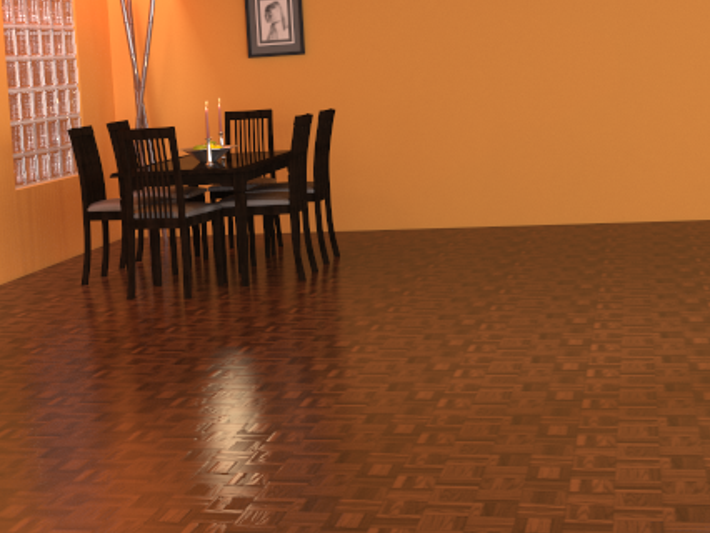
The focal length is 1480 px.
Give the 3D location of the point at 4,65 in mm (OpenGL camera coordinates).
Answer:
(-1860, 1066, -7675)

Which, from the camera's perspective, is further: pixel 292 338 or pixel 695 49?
pixel 695 49

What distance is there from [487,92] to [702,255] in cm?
203

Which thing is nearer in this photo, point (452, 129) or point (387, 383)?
point (387, 383)

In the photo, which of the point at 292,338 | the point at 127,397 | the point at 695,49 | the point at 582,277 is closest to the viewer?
the point at 127,397

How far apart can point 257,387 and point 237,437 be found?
2.13ft

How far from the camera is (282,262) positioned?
791 cm

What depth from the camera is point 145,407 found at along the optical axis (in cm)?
465

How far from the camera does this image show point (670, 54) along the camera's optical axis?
28.6 feet

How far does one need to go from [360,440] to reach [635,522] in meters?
0.98

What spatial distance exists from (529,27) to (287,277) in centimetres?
250

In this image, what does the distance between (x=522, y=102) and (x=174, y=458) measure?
5.33 metres

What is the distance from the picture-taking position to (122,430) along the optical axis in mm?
4357

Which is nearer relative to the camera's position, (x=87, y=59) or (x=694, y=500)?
(x=694, y=500)

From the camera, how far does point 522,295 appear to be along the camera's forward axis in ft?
21.2

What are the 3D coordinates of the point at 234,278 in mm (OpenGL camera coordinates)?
(-604, -63, -7381)

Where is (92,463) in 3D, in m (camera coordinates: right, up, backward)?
(-0.71, -0.54, -4.00)

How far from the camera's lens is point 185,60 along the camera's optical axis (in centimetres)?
924

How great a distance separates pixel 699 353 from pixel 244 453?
180cm

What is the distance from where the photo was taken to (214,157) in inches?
297

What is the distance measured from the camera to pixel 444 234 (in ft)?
28.9

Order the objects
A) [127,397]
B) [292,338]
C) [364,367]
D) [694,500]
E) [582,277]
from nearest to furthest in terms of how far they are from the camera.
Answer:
1. [694,500]
2. [127,397]
3. [364,367]
4. [292,338]
5. [582,277]

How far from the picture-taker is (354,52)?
29.7ft
